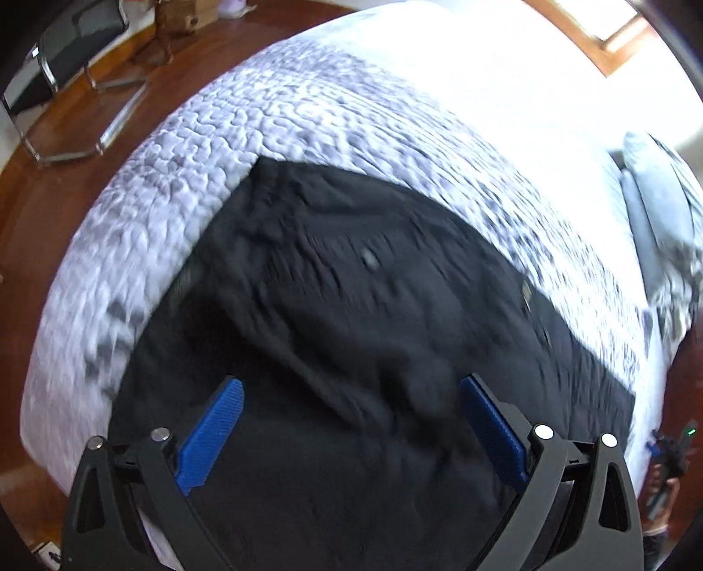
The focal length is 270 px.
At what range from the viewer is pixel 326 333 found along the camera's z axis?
20.3cm

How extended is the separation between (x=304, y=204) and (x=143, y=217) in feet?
0.49

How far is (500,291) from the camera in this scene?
25.4 centimetres

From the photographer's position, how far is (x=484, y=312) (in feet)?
0.80

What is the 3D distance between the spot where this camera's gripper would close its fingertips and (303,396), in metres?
0.08

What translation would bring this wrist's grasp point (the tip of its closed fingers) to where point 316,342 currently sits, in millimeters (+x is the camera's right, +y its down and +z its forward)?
(-26, -2, 69)

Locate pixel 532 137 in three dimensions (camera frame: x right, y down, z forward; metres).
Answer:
(0.403, -0.358, 0.417)

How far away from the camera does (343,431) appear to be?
0.19 m

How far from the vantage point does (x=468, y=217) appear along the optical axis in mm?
274

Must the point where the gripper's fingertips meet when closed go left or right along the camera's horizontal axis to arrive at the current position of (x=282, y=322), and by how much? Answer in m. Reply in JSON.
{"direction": "left", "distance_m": 0.051}

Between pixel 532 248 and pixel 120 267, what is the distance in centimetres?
45.6

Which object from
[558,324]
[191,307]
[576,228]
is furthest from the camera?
[576,228]

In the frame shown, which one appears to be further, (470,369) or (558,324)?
(558,324)

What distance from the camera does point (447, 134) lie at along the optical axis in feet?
1.03

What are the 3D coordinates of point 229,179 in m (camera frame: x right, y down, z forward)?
(-0.110, -0.107, 0.209)

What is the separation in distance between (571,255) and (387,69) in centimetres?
44.9

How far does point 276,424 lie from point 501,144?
0.51 metres

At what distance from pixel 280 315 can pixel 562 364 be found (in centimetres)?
35.6

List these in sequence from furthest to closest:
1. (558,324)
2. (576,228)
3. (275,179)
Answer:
1. (576,228)
2. (558,324)
3. (275,179)

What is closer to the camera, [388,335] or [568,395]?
[388,335]

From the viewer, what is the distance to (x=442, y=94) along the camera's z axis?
0.34 meters

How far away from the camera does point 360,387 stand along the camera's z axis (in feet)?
0.66

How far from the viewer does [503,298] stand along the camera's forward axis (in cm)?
25.1

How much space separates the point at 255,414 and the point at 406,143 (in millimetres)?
324

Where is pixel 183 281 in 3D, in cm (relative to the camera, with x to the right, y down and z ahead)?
(-13.1, -1.3, 18.1)

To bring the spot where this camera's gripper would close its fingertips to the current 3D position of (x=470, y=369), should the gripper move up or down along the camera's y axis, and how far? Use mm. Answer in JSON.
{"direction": "down", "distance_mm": 30}
